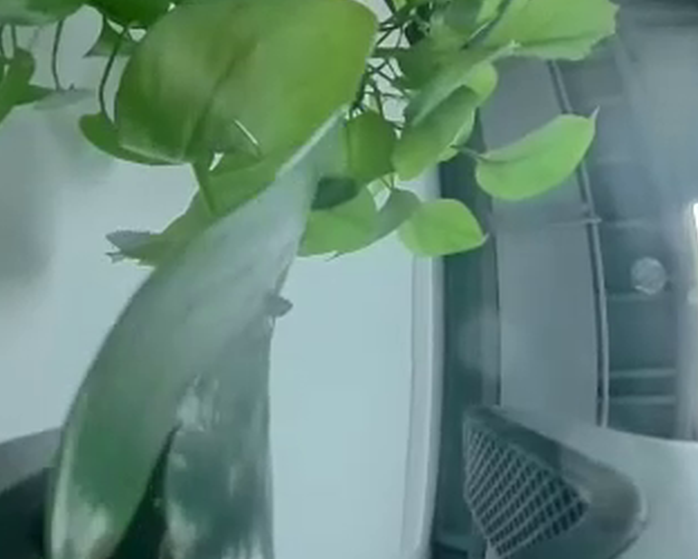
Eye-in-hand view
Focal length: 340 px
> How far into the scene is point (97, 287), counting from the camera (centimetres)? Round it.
44 centimetres.
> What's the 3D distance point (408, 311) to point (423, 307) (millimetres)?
98 millimetres.
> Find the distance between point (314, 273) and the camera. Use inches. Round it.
38 inches.
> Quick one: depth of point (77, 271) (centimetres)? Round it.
41 centimetres.
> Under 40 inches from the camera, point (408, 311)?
No.
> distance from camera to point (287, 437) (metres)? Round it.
0.83 metres.
